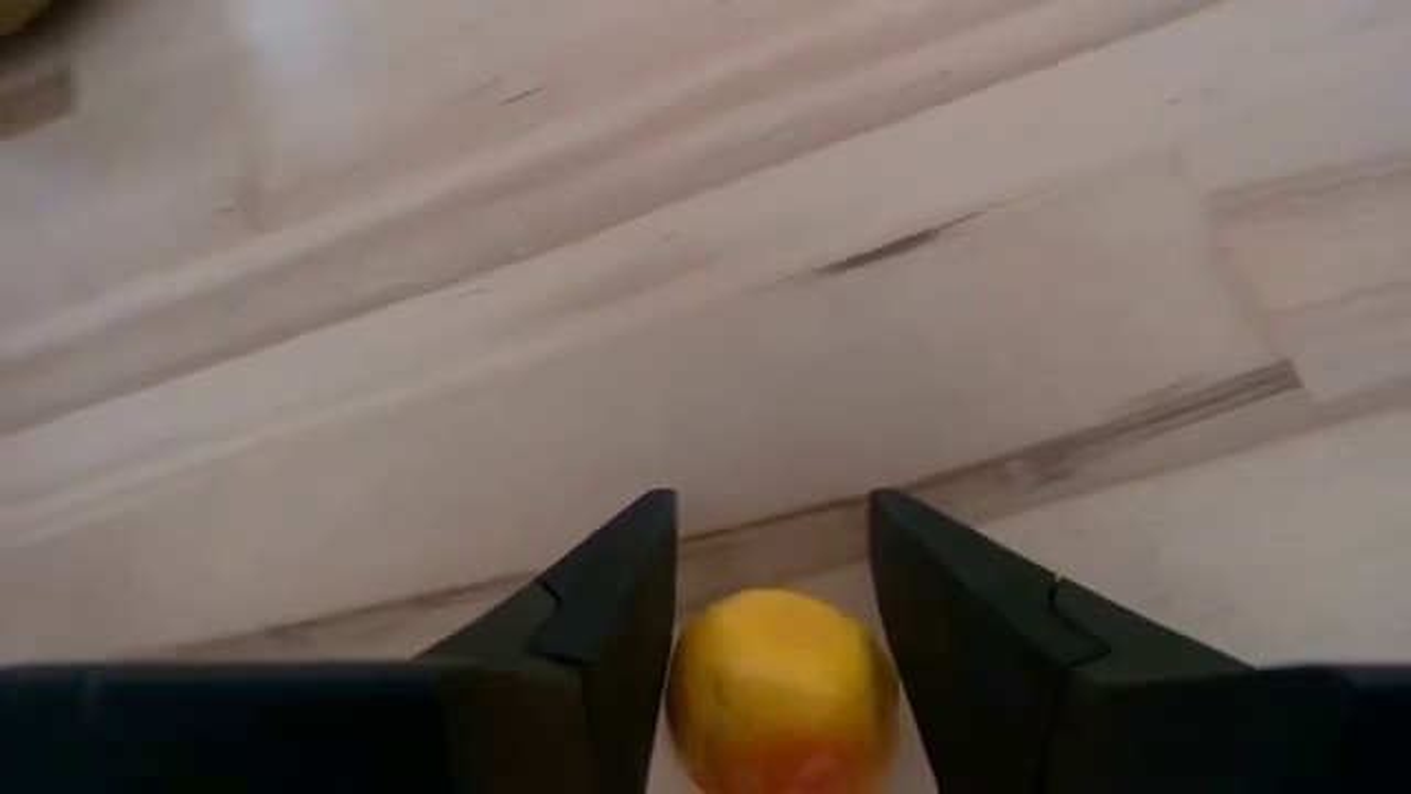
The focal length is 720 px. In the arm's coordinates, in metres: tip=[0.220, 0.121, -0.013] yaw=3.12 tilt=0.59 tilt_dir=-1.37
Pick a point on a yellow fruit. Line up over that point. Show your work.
Yellow fruit: at (781, 689)
Spot straight below the gripper: (778, 528)
Gap right in the picture: about 0.001 m
Gap up in the picture: about -0.021 m
Picture right, in the arm's axes = (cos(yaw), sin(yaw)) = (cos(3.12), sin(3.12)) = (-1.000, 0.022)
Picture up, in the arm's axes = (-sin(yaw), cos(yaw)) = (-0.022, -1.000)
Move = gap right * picture right + gap up * picture up = 0.001 * (-1.000, 0.022) + (-0.021) * (-0.022, -1.000) = (-0.001, 0.021) m
Goal = tip + move = (0.220, 0.121) + (-0.001, 0.021) = (0.219, 0.142) m
Distance to move = sqrt((-0.001)^2 + 0.021^2) = 0.021 m
Lined up already (within 0.02 m)? 0.021 >= 0.02, so no
